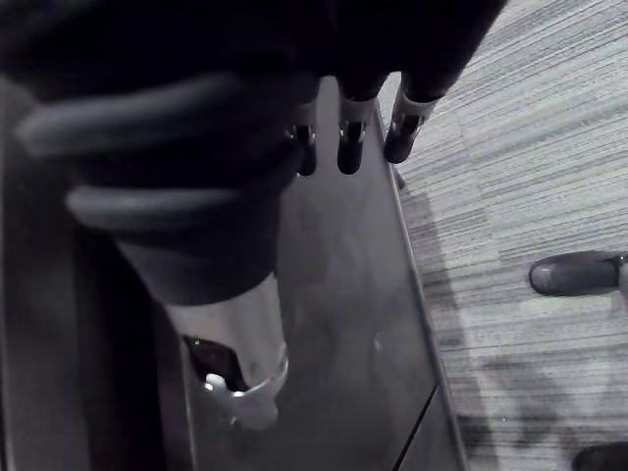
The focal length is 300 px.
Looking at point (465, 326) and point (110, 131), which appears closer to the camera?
point (110, 131)

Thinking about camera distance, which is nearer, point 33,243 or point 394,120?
point 33,243

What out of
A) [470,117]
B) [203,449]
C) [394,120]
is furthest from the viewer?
[470,117]

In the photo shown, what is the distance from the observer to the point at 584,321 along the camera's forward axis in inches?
18.54

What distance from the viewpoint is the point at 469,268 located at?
1.867 feet

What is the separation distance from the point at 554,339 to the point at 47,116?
659mm

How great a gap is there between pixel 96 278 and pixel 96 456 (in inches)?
1.63

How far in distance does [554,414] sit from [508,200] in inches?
14.47

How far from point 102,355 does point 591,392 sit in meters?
0.663

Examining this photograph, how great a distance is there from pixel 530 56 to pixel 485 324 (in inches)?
19.75

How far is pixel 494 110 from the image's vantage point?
56.8cm

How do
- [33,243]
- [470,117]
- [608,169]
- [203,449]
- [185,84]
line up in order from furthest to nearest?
[470,117] > [608,169] > [203,449] > [33,243] > [185,84]

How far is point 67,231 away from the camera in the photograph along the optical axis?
7.3 centimetres

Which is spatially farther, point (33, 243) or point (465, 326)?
point (465, 326)

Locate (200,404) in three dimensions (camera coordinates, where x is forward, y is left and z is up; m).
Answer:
(0.091, 0.032, -0.049)

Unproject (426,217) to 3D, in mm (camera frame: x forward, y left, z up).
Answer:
(622, -254, 61)

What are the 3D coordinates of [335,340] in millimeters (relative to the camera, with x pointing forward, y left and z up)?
(171, -17, -55)

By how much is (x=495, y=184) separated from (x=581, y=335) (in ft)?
0.939

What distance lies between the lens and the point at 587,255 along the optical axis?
0.472m

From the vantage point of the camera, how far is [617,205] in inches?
18.07

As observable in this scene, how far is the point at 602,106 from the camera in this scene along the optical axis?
0.477 m

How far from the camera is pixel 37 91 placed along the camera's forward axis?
0.043 m

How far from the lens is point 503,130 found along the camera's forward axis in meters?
0.556
